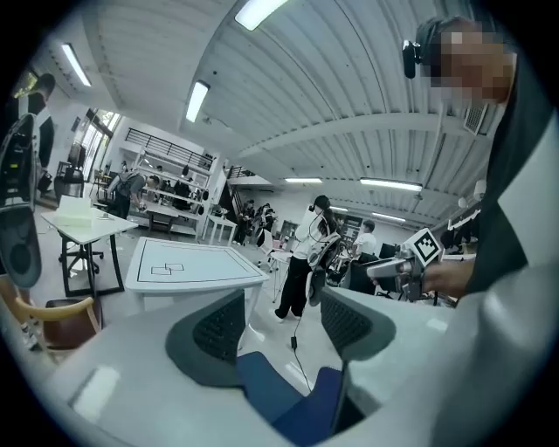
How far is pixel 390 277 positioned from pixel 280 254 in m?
1.808

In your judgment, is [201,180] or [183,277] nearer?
[183,277]

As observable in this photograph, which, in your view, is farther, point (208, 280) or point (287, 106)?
point (287, 106)

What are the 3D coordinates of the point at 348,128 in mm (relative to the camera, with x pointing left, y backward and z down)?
(-950, -1514, -1399)

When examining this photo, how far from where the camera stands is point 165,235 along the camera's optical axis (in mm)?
2276

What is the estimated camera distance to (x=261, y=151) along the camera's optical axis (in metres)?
2.973

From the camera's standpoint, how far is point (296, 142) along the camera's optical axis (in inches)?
96.39

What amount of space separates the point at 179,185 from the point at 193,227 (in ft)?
4.276

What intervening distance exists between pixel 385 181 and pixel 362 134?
1074 mm

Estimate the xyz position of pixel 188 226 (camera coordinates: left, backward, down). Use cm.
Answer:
(269.4, -334.8, 0.6)

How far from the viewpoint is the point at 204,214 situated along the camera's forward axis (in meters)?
3.325

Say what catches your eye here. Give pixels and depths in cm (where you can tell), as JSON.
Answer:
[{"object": "blue chair", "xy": [293, 407]}, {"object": "white table", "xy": [189, 263], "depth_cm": 67.1}]

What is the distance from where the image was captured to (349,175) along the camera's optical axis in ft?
9.856

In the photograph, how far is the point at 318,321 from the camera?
158.3cm

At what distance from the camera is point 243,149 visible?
11.083ft

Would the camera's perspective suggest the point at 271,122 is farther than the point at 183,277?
Yes

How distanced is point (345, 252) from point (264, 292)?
3.102 meters

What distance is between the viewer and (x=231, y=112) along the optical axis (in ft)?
6.278
